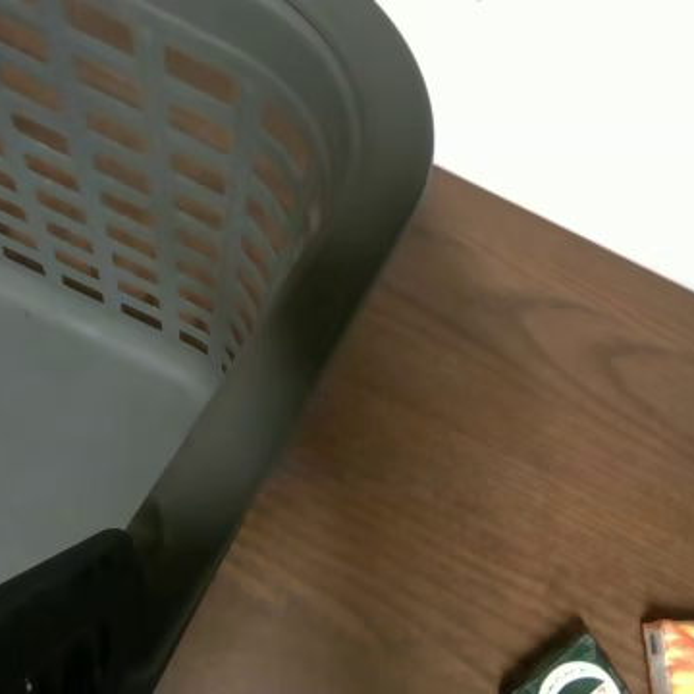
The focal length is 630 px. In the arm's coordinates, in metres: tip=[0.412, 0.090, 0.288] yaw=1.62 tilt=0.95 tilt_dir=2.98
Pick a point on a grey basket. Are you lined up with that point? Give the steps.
Grey basket: at (120, 174)
Where the gripper would land, going straight down: (273, 634)
Error right in the picture ≈ -0.095 m
Error up in the picture ≈ 0.167 m
Picture right, in the arm's axes = (cos(yaw), sin(yaw)) = (cos(1.62), sin(1.62)) = (-0.049, 0.999)
Picture up, in the arm's axes = (-sin(yaw), cos(yaw)) = (-0.999, -0.049)
Move = error right × picture right + error up × picture up = -0.095 × (-0.049, 0.999) + 0.167 × (-0.999, -0.049) = (-0.162, -0.103) m
Goal = tip + move = (0.412, 0.090) + (-0.162, -0.103) = (0.250, -0.013) m
Distance to move = √((-0.162)² + (-0.103)²) = 0.192 m
Lined up (within 0.02 m)? 0.192 ≥ 0.02, so no
